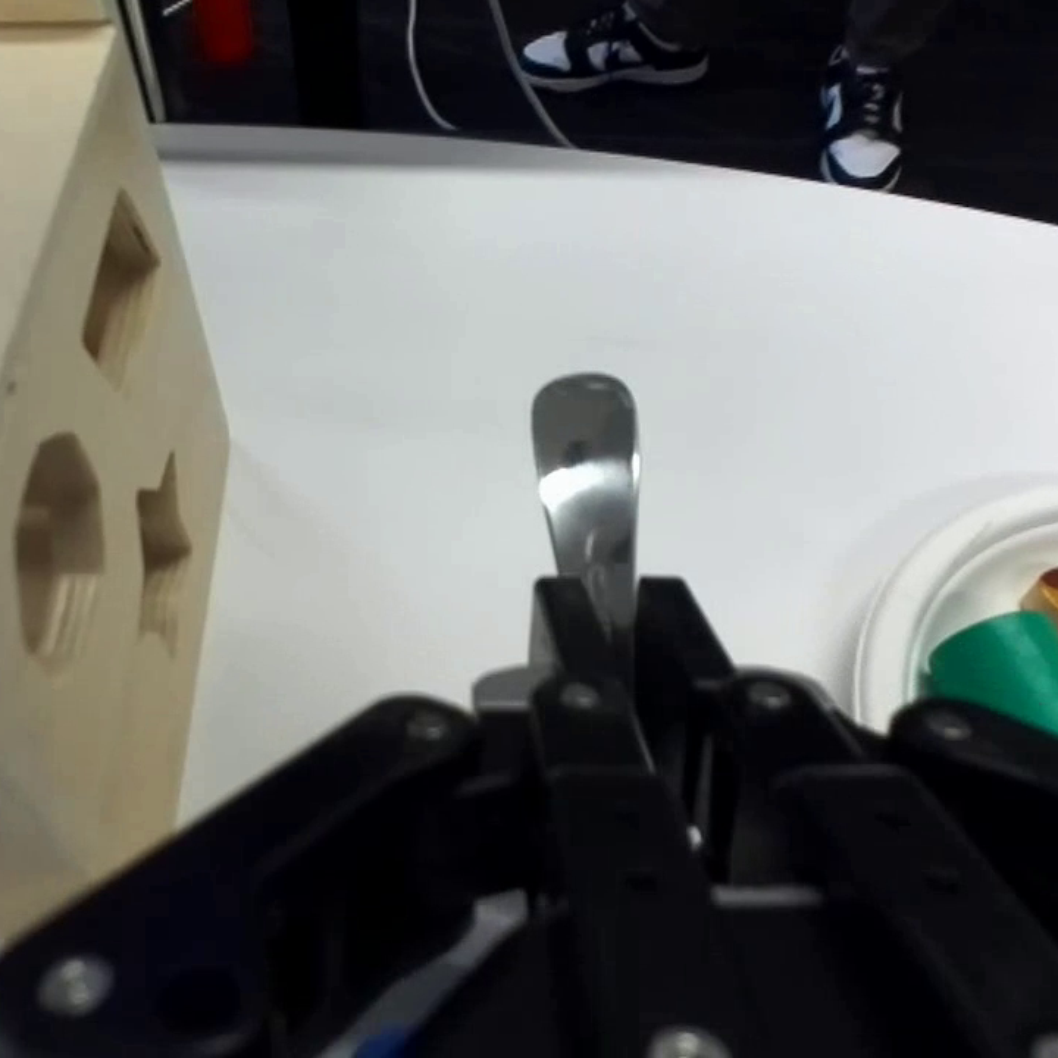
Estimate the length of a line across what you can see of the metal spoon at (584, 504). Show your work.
Physical size ≈ 1.6 cm
Opposite edges: (541, 504), (637, 504)
Apparent size = 637 - 541 = 96 px
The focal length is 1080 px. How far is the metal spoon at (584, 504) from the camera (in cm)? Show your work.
Distance = focal length * physical size / apparent size = 1080 * 1.6 / 96 = 18.0 cm
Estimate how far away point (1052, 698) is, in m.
0.226
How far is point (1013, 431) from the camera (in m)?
0.306
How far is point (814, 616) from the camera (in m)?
0.274
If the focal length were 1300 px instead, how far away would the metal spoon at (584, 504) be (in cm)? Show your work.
Distance = focal length * physical size / apparent size = 1300 * 1.6 / 96 = 21.7 cm
